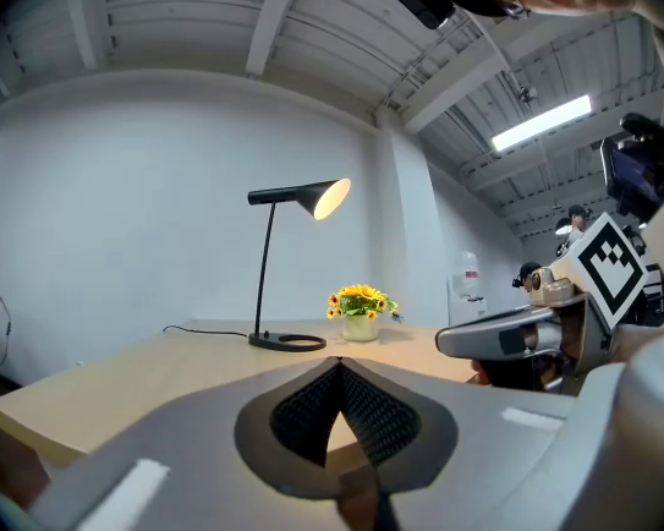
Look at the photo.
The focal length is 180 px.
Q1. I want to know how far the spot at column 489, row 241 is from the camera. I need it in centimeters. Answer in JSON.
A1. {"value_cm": 305}

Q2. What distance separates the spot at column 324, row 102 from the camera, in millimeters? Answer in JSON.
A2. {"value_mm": 1573}

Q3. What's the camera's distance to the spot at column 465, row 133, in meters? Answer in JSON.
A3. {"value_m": 2.17}

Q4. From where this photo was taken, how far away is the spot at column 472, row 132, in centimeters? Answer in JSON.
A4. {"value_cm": 207}

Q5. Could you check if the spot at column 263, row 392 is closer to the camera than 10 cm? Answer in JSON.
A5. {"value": true}

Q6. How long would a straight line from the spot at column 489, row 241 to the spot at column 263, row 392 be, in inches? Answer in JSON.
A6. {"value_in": 175}

